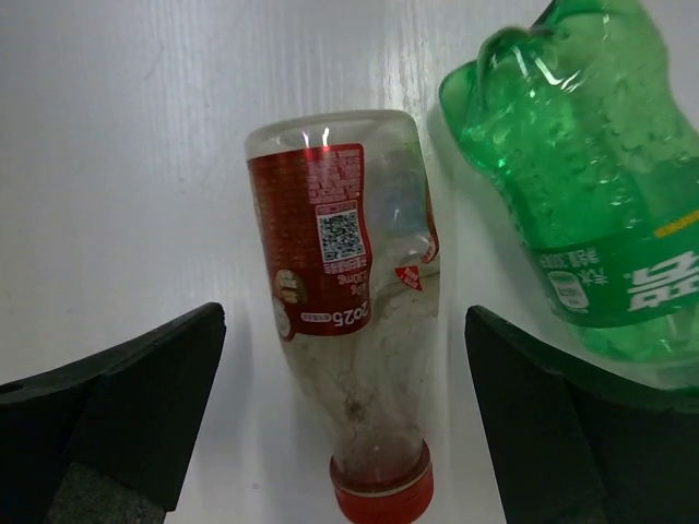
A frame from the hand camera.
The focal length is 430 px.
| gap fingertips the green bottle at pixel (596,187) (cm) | 8.7 |
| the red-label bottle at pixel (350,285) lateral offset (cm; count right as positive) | +0.3 |
